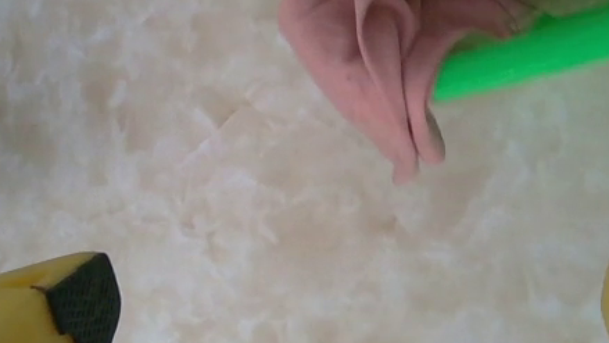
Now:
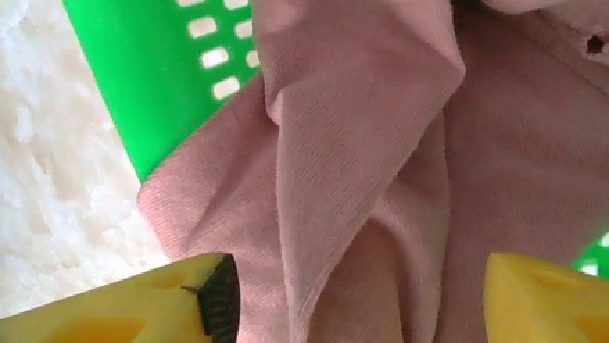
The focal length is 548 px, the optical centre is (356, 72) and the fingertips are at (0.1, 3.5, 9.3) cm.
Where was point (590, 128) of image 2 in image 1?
[485, 13]
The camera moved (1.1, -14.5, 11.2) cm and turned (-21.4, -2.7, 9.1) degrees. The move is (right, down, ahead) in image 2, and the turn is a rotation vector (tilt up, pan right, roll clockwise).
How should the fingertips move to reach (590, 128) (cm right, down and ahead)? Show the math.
Match in image 1: (485, 13)
Lens distortion: small
Corrected for the turn = (485, 13) rotated by (21.4, 2.7, -9.1) degrees = (501, -242)
Shift in y = -242 - 128 = -370 px
Pixels from centre = -242 - 72 = -314 px
Depth = (focal length * move down - pixels from centre * move ahead) / shift = (548 * (-14.5) - (-314) * 11.2) / (-370) = (-7946 - (-3516.8)) / (-370) = -4429.2 / (-370) = 12.0 cm
Right of the camera = (x - centre x) * depth / focal length = (590 - 356) * 12.0 / 548 = 5.1 cm
Down from the camera = (y - centre y) * depth / focal length = (128 - 72) * 12.0 / 548 = 1.2 cm
Offset = (right, down, depth) - fingertips = (5.1, 1.2, 12.0) - (0.1, 3.5, 9.3) = (5.0, -2.3, 2.7) cm
Between the fingers? no
